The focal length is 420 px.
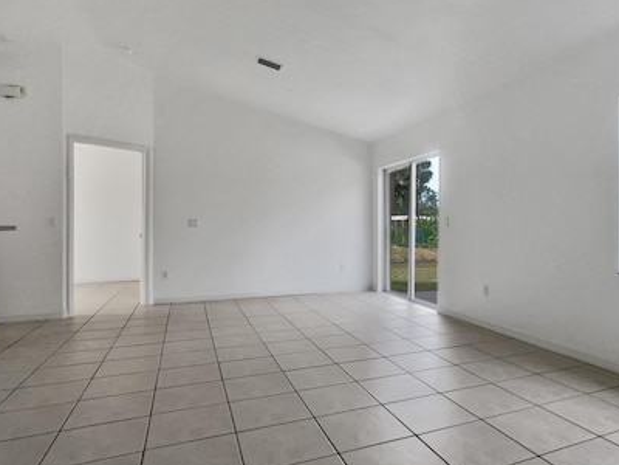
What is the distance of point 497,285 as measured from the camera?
3.91m

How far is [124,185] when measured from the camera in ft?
29.1

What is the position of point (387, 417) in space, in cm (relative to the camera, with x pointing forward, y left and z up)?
(226, -45, -103)

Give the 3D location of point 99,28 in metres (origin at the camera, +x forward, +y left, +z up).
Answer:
(4.86, 2.12, 2.12)

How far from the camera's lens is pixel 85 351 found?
3.91 meters

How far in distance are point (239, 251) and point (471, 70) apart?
4.08 m

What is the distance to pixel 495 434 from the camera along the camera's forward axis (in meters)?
1.97

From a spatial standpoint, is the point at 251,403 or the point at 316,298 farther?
the point at 316,298

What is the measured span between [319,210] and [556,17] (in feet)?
14.7

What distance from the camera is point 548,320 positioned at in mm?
3254

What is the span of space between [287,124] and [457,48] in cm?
358

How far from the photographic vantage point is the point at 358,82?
461 cm

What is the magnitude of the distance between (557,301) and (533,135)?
145 cm

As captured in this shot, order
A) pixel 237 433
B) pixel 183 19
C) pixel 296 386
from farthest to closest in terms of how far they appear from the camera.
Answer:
pixel 183 19
pixel 296 386
pixel 237 433

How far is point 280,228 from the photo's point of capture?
6564mm

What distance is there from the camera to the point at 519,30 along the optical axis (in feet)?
9.44

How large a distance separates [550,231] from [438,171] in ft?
6.31

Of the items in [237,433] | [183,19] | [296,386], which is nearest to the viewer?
[237,433]

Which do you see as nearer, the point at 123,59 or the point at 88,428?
the point at 88,428

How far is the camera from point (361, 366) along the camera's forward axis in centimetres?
314

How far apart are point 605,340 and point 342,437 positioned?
2.12 metres

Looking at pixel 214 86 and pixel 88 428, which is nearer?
pixel 88 428

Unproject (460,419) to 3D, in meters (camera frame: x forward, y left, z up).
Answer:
(2.17, -0.84, -1.03)
